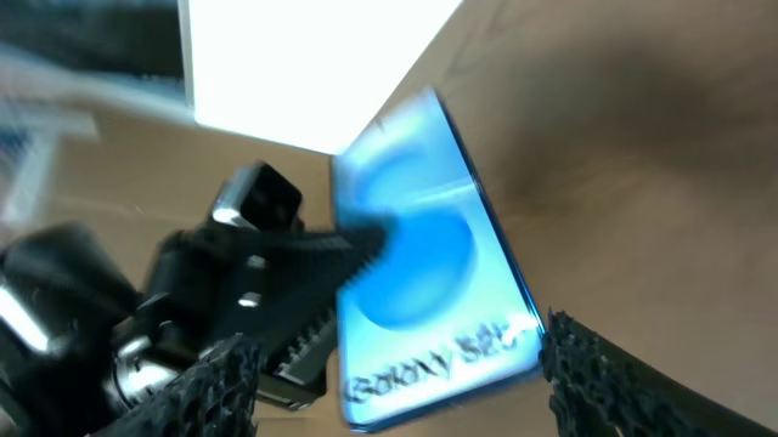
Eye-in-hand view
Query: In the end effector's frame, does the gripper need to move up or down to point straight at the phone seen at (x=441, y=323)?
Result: down
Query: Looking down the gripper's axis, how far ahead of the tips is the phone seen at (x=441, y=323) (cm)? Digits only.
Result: 4.0
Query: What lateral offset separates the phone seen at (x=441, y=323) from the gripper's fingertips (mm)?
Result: right by 20
